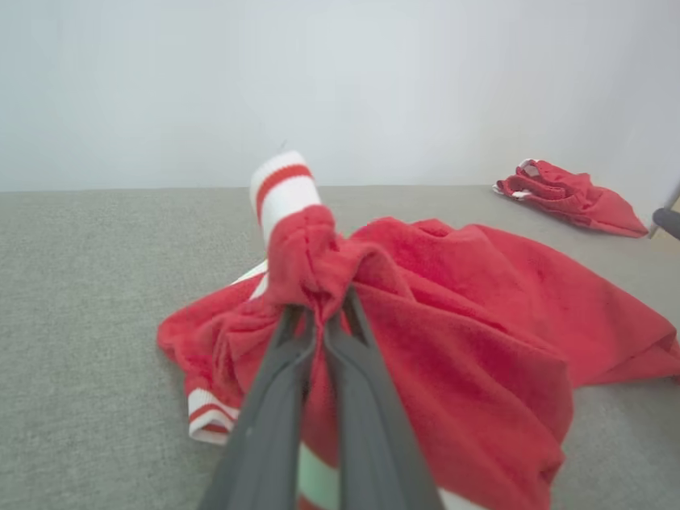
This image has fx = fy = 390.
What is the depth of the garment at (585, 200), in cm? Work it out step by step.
Actual size ≈ 18.7 cm
Edges: (515, 172), (642, 224)
Size in pixels = √((642 − 515)² + (224 − 172)²) = 137 px
Distance = focal length × actual size ÷ size in pixels = 390 × 18.7 ÷ 137 = 53.2 cm
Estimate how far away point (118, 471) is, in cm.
16.0
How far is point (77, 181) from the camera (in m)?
0.501
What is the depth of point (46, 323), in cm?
21.1
